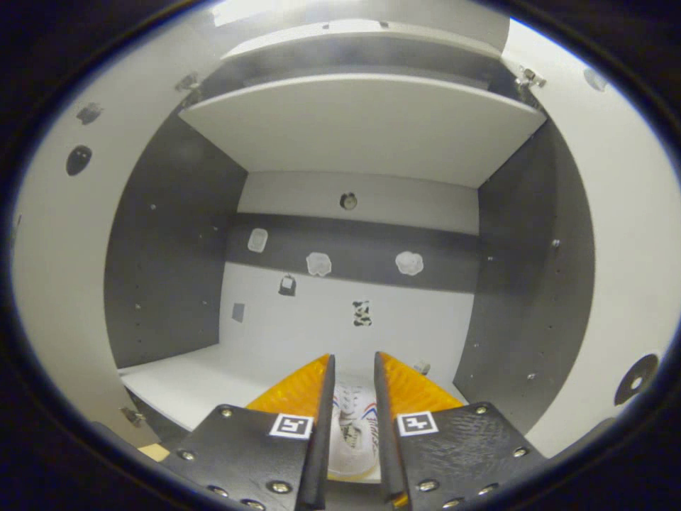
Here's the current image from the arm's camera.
Quick one: depth of point column 399, row 243?
Estimated at 0.387 m.
For the log: distance between point column 399, row 243 and point column 427, row 302?
approx 0.128 m
Hey, which is nearer the camera, point column 427, row 302 or point column 201, row 388?
Point column 201, row 388 is nearer.
What margin of depth does point column 216, row 277 have over point column 192, row 236?
Roughly 0.078 m.
Guess how far point column 362, row 229 is from the lens.
About 0.402 m.
Guess how far point column 399, row 174 is from the lens.
Its depth is about 0.400 m.
